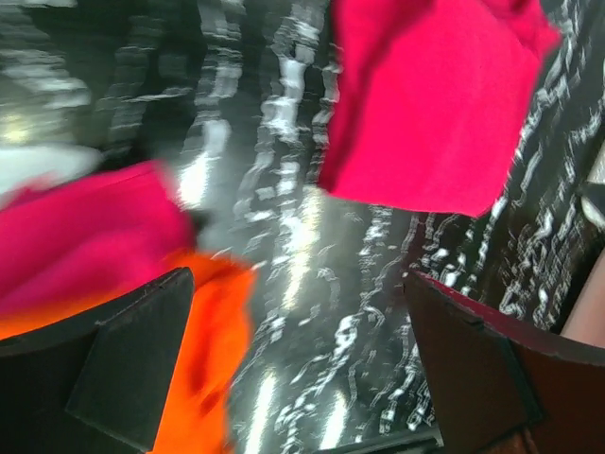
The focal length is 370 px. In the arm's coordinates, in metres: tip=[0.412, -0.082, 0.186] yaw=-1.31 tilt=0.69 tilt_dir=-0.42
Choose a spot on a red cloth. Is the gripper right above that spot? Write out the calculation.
Red cloth: at (438, 78)
Going straight down, the gripper lands at: (203, 188)
Error right in the image ≈ 0.188 m
Error up in the image ≈ 0.085 m
Image right, in the arm's axes = (cos(yaw), sin(yaw)) = (cos(-1.31), sin(-1.31)) = (0.258, -0.966)
Image up, in the arm's axes = (-sin(yaw), cos(yaw)) = (0.966, 0.258)
Move = error right × image right + error up × image up = 0.188 × (0.258, -0.966) + 0.085 × (0.966, 0.258) = (0.131, -0.160) m
Goal = tip + move = (0.412, -0.082) + (0.131, -0.160) = (0.543, -0.242) m
Distance to move = √(0.131² + (-0.160)²) = 0.207 m
Lined up (within 0.02 m)? 0.207 ≥ 0.02, so no
